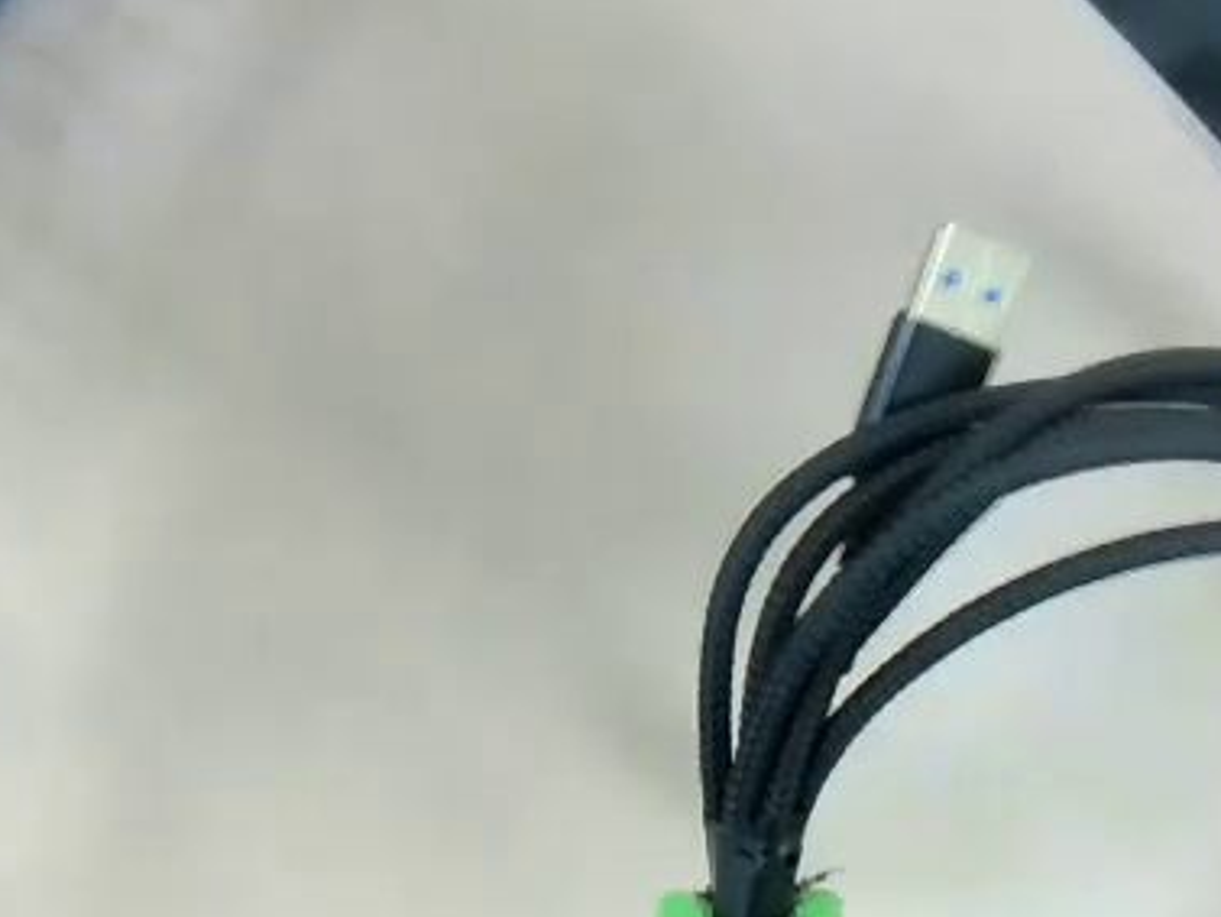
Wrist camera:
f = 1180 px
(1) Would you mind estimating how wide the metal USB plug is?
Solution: 12 millimeters
